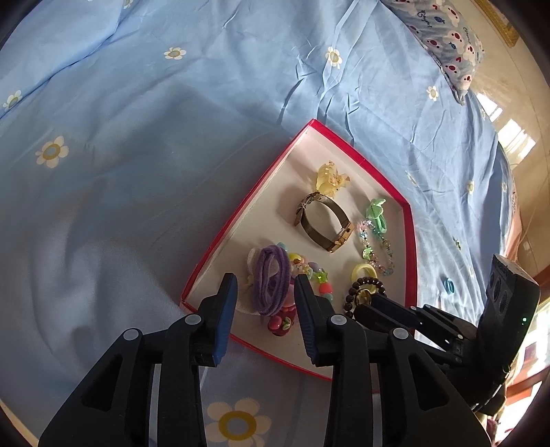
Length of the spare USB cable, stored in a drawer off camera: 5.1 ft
Ranking the spot at pixel (114, 351) and the box @ (219, 237) by distance from the camera, which comes out farther? Answer: The box @ (219, 237)
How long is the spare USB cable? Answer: The spare USB cable is 5.1 ft long.
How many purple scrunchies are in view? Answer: Just one
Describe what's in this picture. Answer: A black robotic gripper is over a red-rimmed white box of hair ties, bracelets and other small accessories, sitting on blue flowered fabric.
camera to the spot at pixel (165, 157) distance pls Answer: Roughly 17.8 cm
depth of the blue flowered bedsheet @ (172, 137) Answer: Roughly 19.9 cm
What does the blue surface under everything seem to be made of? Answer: It looks like soft woven fabric, probably a cotton-type bedsheet.
